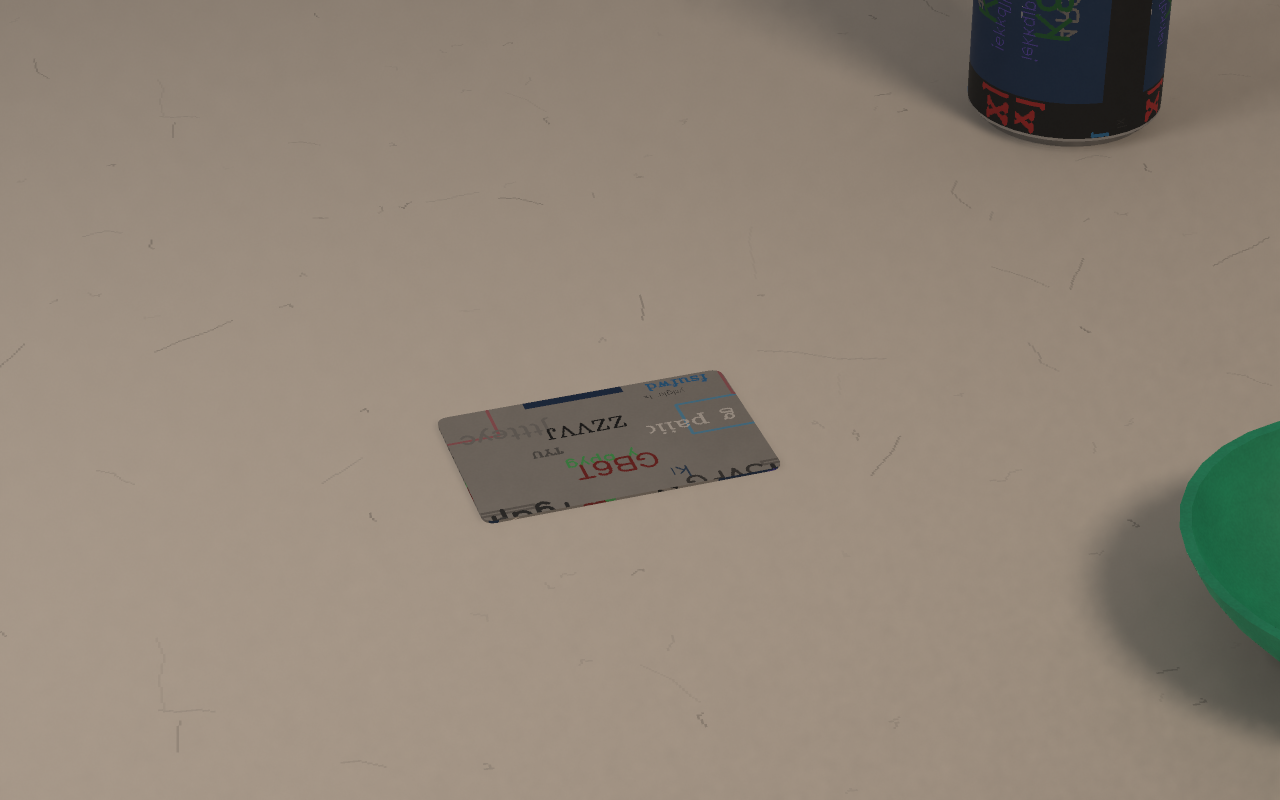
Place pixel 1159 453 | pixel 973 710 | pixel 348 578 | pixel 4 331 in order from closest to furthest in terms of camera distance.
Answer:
1. pixel 973 710
2. pixel 348 578
3. pixel 1159 453
4. pixel 4 331

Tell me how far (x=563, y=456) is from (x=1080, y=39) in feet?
0.82

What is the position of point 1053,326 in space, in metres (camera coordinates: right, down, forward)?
(0.125, -0.022, 0.830)

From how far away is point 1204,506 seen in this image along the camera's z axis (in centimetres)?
70.6

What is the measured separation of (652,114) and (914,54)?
10.5 cm

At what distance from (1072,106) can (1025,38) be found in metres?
0.03

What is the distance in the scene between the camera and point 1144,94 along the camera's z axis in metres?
0.92

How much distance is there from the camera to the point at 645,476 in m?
0.76

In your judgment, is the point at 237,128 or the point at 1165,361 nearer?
the point at 1165,361

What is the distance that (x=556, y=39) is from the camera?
100.2 centimetres

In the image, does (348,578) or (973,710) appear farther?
(348,578)

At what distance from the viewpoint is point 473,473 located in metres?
0.77

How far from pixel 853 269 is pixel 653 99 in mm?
134

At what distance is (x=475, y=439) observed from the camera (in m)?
0.78

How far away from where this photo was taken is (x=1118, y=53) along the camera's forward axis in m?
0.91

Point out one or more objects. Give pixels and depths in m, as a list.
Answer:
- card (605, 446): 0.776 m

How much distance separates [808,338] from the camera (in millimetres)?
825

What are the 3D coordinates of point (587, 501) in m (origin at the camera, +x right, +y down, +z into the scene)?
(-0.014, 0.028, 0.753)
